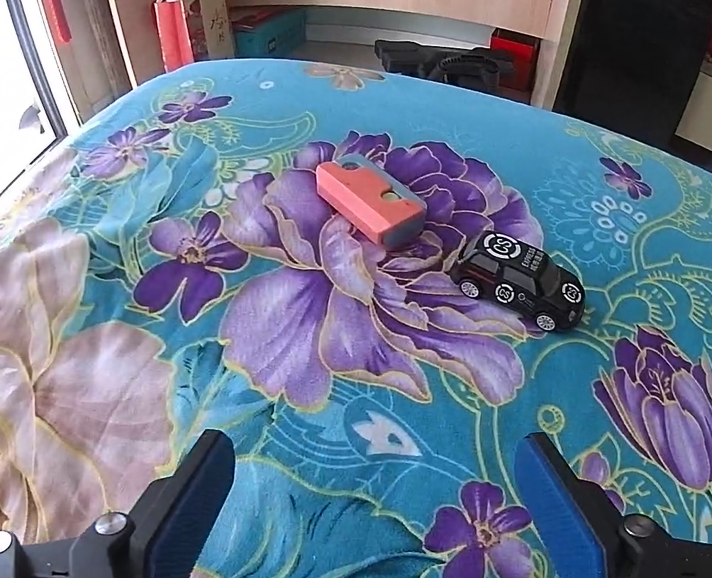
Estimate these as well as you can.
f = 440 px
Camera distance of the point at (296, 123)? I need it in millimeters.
about 324 mm

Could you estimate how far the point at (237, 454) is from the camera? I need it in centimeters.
about 16.9 cm

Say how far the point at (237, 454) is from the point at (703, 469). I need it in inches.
about 8.9 in

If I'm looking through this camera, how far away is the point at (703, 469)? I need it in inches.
about 6.1 in

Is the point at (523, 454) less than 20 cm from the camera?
yes

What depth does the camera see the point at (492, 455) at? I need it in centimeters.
about 16.7 cm

